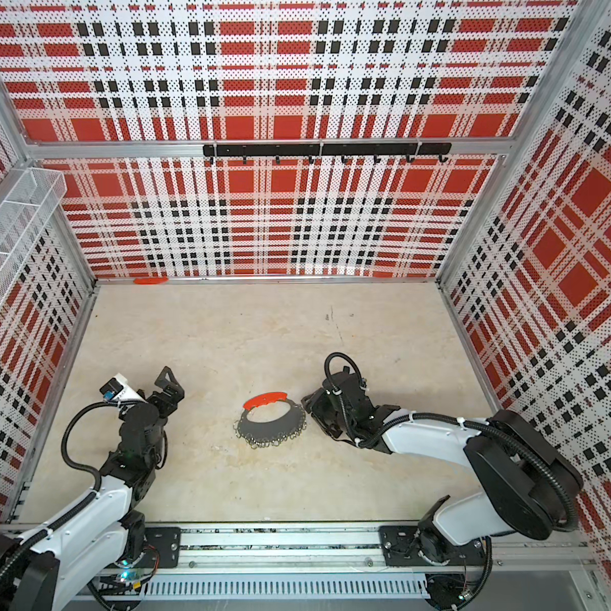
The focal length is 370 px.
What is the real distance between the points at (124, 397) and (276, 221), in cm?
68.3
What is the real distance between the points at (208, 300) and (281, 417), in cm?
46.2
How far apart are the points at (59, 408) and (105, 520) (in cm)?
48.3
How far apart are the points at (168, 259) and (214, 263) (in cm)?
15.5
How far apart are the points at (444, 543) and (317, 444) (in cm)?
31.5
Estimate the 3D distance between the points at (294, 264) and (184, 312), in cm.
41.2
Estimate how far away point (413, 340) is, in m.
1.083
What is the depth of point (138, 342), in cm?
109.2
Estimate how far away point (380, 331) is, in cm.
111.3
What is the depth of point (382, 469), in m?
0.854
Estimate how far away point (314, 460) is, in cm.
86.8
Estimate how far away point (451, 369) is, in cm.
103.0
